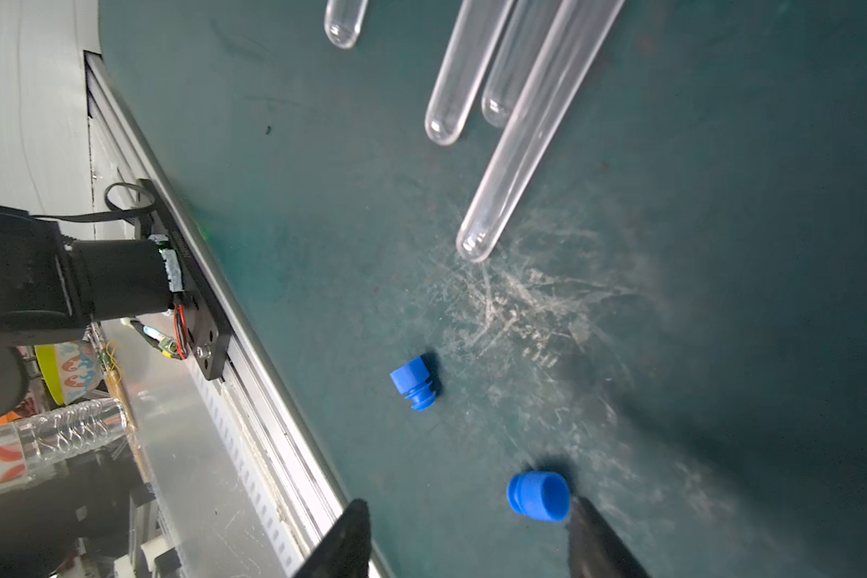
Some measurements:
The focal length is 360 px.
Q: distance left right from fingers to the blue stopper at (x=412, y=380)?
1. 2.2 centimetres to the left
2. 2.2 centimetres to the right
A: 1
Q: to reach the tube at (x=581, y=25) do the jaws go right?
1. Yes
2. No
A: 1
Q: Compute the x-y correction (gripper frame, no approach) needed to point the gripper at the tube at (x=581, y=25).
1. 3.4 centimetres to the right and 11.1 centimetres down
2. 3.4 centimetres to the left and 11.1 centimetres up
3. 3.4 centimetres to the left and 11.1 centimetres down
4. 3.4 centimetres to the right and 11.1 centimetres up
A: 4
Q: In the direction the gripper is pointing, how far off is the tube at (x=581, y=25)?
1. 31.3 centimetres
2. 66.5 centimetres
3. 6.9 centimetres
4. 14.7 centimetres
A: 3
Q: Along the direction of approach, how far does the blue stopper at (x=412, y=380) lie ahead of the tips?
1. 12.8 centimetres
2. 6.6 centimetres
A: 2
